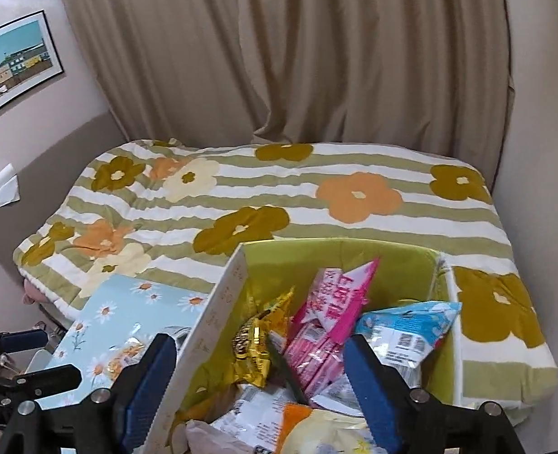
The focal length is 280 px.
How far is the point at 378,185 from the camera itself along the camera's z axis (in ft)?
3.04

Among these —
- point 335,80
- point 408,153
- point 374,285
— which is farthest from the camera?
point 335,80

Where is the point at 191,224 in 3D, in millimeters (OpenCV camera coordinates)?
(-299, -11, 929)

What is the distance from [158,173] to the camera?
4.300 ft

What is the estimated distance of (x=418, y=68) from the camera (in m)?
0.96

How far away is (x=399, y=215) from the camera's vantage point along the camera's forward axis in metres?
0.80

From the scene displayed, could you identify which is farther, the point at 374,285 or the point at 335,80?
the point at 335,80

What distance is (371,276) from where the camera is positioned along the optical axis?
278 mm

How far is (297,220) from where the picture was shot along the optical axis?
0.86 m

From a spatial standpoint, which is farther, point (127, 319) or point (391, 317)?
point (127, 319)

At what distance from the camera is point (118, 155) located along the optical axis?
135.5 centimetres

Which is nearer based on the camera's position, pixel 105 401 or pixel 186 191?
pixel 105 401

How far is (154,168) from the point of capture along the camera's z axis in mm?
1326

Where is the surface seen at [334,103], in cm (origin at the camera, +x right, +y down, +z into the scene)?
(27.4, -60.5, 124.0)

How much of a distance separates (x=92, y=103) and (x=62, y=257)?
1138mm

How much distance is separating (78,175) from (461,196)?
5.931 feet

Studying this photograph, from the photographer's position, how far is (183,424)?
0.703 feet

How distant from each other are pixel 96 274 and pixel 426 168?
1.26 meters

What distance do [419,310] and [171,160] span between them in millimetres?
1466

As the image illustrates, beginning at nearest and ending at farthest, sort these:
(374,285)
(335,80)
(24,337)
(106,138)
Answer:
1. (24,337)
2. (374,285)
3. (335,80)
4. (106,138)

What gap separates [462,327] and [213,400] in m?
0.49

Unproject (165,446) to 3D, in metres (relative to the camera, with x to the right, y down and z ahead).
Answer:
(-0.105, 0.202, 0.184)

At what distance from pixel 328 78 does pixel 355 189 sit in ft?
1.94
